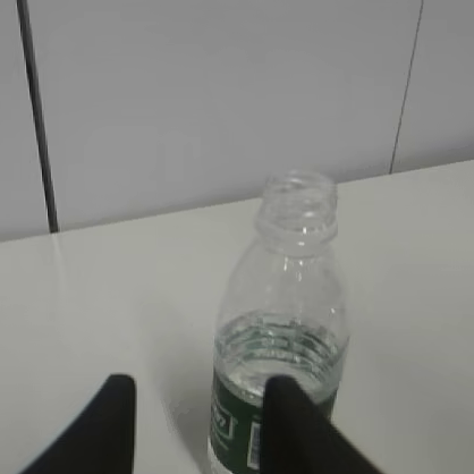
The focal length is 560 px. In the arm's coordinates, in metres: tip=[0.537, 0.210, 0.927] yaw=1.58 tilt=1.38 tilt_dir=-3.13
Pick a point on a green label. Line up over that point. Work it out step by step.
Green label: pixel (234, 416)
Going straight down, the gripper lands: below the image
Gap right in the image ≈ 0.015 m
Gap up in the image ≈ 0.086 m
Image right, in the arm's axes = (cos(yaw), sin(yaw)) = (cos(1.58), sin(1.58)) = (-0.009, 1.000)
Image up, in the arm's axes = (-sin(yaw), cos(yaw)) = (-1.000, -0.009)
Move = gap right × image right + gap up × image up = 0.015 × (-0.009, 1.000) + 0.086 × (-1.000, -0.009) = (-0.086, 0.014) m
Target = tip + move = (0.537, 0.210) + (-0.086, 0.014) = (0.451, 0.224) m
Distance to move = √((-0.086)² + 0.014²) = 0.087 m
Lined up already (within 0.02 m)? 0.087 ≥ 0.02, so no
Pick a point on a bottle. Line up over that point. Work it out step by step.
Bottle: pixel (281, 316)
Going straight down, the gripper lands: below the image
Gap right in the image ≈ 0.035 m
Gap up in the image ≈ 0.101 m
Image right, in the arm's axes = (cos(yaw), sin(yaw)) = (cos(1.58), sin(1.58)) = (-0.009, 1.000)
Image up, in the arm's axes = (-sin(yaw), cos(yaw)) = (-1.000, -0.009)
Move = gap right × image right + gap up × image up = 0.035 × (-0.009, 1.000) + 0.101 × (-1.000, -0.009) = (-0.101, 0.034) m
Target = tip + move = (0.537, 0.210) + (-0.101, 0.034) = (0.436, 0.244) m
Distance to move = √((-0.101)² + 0.034²) = 0.107 m
Lined up already (within 0.02 m)? 0.107 ≥ 0.02, so no
